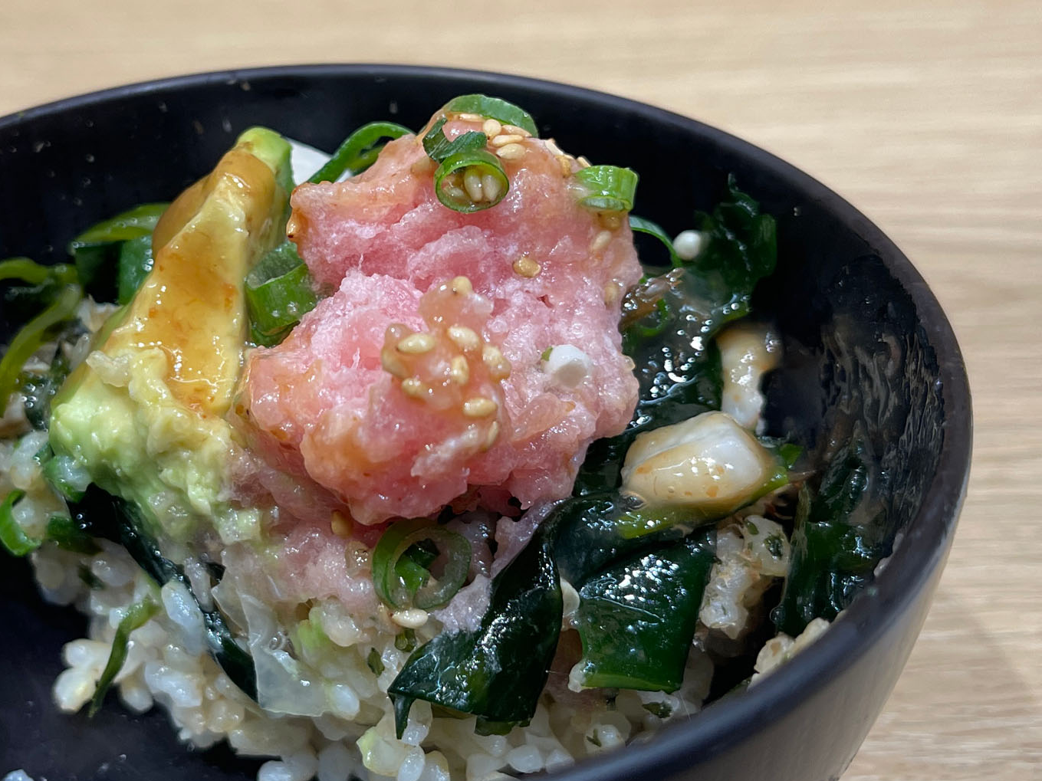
Give me the range from the camera to the minced tuna mound located at [446, 340]. Answer in cm. Just the number.
Answer: 14.3
I'd like the distance from the camera to the avocado slice located at [179, 349]. Answer in cm. Just the number.
Answer: 16.3
I want to know how far the green onion ring located at [278, 294] is from the camera. Answer in cm. Just the number.
Answer: 16.2
What's the camera's distance to the point at [533, 242]? Answer in cm. Just the number.
Answer: 15.8
Distance from the avocado slice located at [179, 349] to the minced tuna mound located at [446, 340]? Answer in cm. Just the number.
Answer: 3.4
